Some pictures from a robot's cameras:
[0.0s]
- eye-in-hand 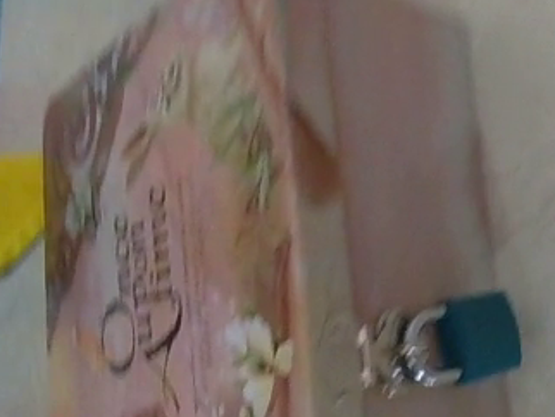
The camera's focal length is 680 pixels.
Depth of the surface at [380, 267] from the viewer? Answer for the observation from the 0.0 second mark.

Somewhere near 18.7 centimeters.

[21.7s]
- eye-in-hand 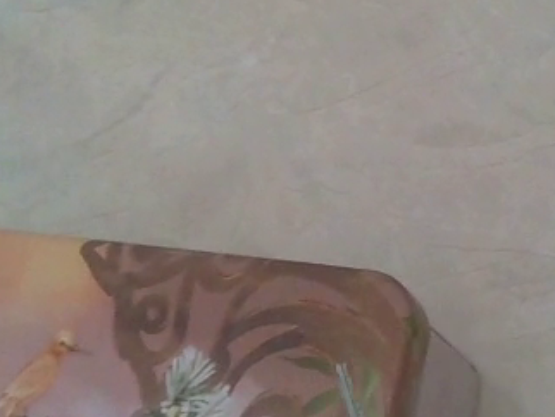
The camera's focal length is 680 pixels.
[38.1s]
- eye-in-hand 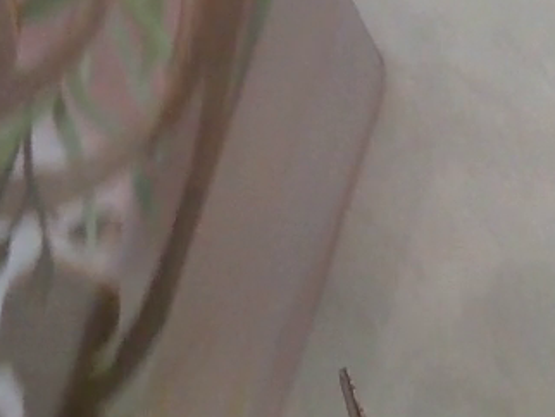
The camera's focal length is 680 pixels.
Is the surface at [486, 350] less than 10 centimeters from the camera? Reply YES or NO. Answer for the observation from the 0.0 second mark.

NO

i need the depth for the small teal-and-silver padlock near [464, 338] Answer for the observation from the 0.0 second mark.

19.0 centimeters or so.

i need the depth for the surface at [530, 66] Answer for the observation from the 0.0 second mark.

It's roughly 21.6 centimeters from the lens.

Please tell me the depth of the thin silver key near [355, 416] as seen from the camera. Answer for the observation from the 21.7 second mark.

The thin silver key near [355, 416] sits about 15.5 centimeters away.

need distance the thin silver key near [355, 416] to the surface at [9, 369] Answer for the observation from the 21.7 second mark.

11.4 centimeters or so.

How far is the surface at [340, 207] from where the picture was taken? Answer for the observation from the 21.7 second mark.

Depth: 28.4 centimeters.

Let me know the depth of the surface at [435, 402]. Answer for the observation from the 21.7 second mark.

The camera is 17.7 centimeters from the surface at [435, 402].

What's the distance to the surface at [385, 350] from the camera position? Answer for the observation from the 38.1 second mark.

14.8 centimeters or so.

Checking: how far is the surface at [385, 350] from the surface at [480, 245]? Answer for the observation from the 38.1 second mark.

My estimate is 3.1 centimeters.

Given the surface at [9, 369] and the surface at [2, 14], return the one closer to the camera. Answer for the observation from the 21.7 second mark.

The surface at [9, 369] is nearer the lens.

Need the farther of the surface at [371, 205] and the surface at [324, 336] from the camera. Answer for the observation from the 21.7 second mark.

The surface at [371, 205] lies farther out.

